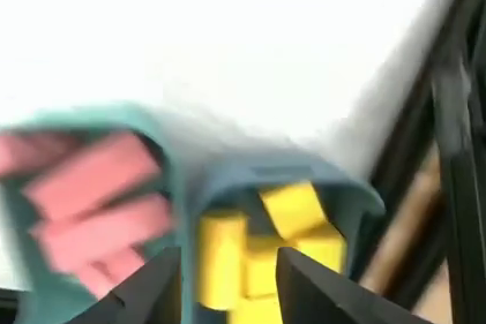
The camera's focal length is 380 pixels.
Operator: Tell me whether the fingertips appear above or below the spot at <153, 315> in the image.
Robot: above
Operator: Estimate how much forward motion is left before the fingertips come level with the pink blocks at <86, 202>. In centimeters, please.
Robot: approx. 11.0 cm
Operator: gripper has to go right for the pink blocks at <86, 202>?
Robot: no
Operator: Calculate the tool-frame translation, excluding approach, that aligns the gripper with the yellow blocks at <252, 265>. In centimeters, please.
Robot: 2.0 cm to the right; 6.0 cm down
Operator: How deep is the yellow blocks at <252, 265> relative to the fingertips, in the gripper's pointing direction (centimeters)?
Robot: approx. 9.8 cm
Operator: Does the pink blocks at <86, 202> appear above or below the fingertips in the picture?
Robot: above
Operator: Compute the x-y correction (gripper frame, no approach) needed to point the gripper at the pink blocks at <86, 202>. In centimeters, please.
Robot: 7.7 cm to the left; 2.5 cm down
